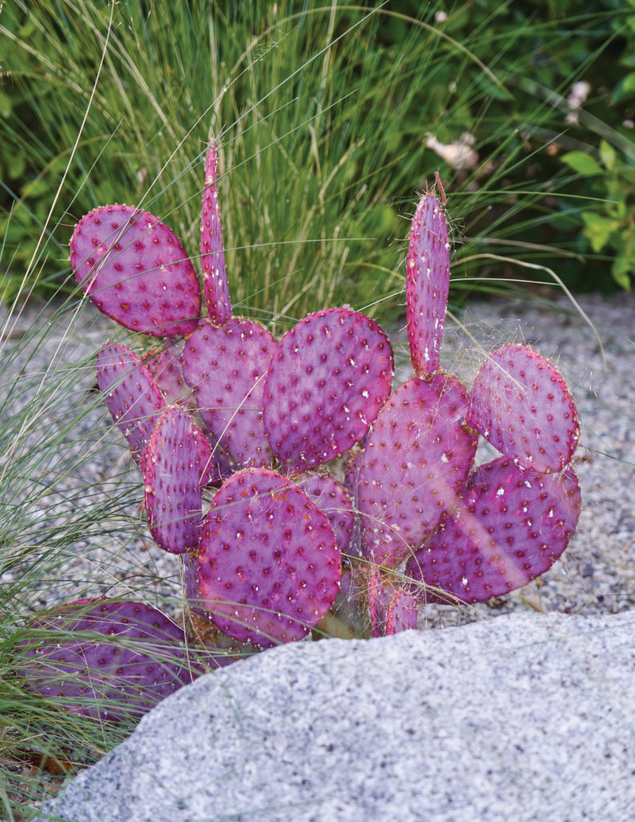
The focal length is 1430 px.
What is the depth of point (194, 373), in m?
1.389
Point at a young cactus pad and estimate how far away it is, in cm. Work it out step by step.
Pixel: (106, 658)
Edges: (19, 655), (201, 669)
Size in pixels = sqrt((201 - 19)^2 + (669 - 655)^2) = 183 px
Actual size ≈ 16.7 cm
Depth = focal length * actual size / size in pixels = 1430 * 16.7 / 183 = 130.5 cm
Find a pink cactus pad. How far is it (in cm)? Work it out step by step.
Pixel: (413, 467)
Edges: (380, 563), (445, 375)
Size in pixels = sqrt((445 - 380)^2 + (563 - 375)^2) = 199 px
Actual size ≈ 18.7 cm
Depth = focal length * actual size / size in pixels = 1430 * 18.7 / 199 = 134.4 cm
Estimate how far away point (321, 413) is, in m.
1.347
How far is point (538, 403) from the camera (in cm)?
126.0
